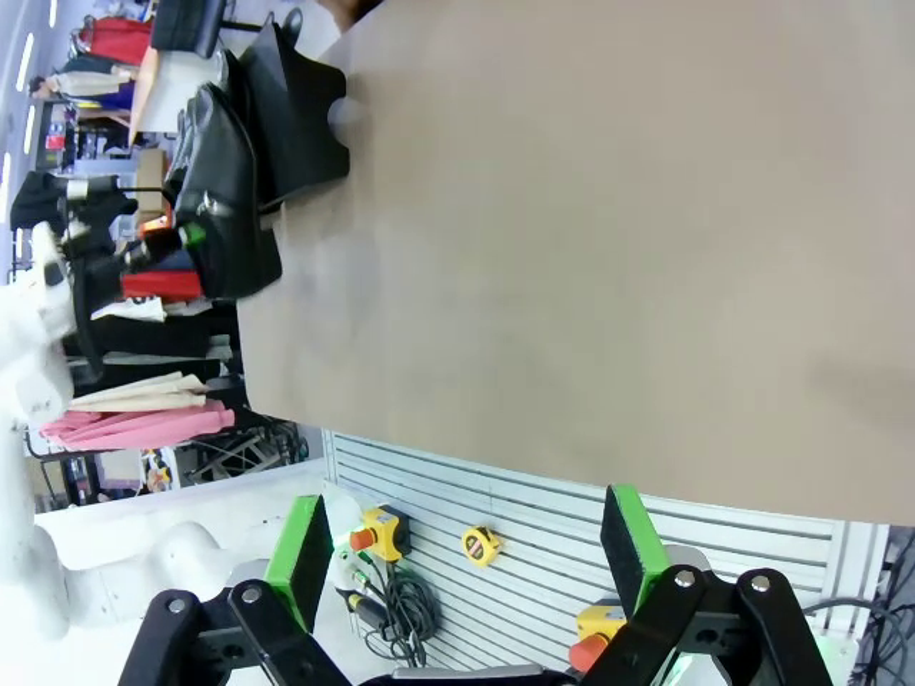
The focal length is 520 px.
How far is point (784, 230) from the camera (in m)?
0.296
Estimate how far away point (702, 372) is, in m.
0.356
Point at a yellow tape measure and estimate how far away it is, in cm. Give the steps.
Location: (479, 543)
Edges: (466, 530), (495, 559)
Apparent size = sqrt((495 - 466)^2 + (559 - 530)^2) = 41 px
Physical size: about 6.2 cm
Distance from the camera = focal length * physical size / apparent size = 520 * 6.2 / 41 = 78.6 cm
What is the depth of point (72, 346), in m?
1.441
